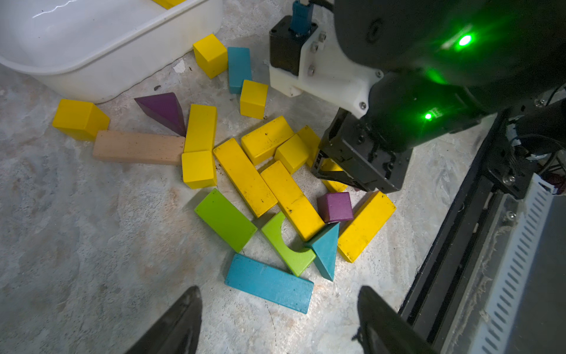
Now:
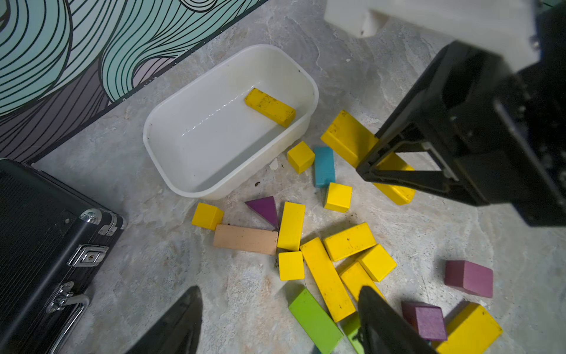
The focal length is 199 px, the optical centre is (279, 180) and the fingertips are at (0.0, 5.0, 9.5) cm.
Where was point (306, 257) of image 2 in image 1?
[219, 160]
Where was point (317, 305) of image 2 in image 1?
[230, 203]
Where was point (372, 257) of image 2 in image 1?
[289, 147]
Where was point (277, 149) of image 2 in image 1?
[181, 39]
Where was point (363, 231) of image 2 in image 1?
[281, 123]
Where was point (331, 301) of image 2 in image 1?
[253, 198]
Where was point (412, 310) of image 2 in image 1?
[325, 199]
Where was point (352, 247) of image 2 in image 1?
[271, 141]
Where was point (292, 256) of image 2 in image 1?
[199, 155]
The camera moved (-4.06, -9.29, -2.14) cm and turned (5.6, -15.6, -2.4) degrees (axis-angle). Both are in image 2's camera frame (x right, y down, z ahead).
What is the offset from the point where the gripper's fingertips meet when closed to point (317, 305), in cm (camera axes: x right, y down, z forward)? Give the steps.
Same point in image 1: (230, 203)
Lens distortion: small, but non-square pixels can throw off triangulation
Depth by eye ≈ 22.9 cm
Right of the camera ≈ 4.4 cm
Down from the camera ≈ 13.5 cm
Offset = (right, down, depth) - fingertips = (4.4, 13.5, 22.9) - (0.0, 5.0, 9.5) = (4.4, 8.5, 13.4) cm
Would the fingertips close on that exact spot? no
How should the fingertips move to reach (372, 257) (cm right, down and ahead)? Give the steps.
Same point in image 1: (289, 147)
Lens distortion: small, but non-square pixels can throw off triangulation
Depth by eye ≈ 24.1 cm
Right of the camera ≈ 11.3 cm
Down from the camera ≈ 8.7 cm
Offset = (right, down, depth) - fingertips = (11.3, 8.7, 24.1) - (0.0, 5.0, 9.5) = (11.3, 3.7, 14.6) cm
Would the fingertips close on that exact spot? no
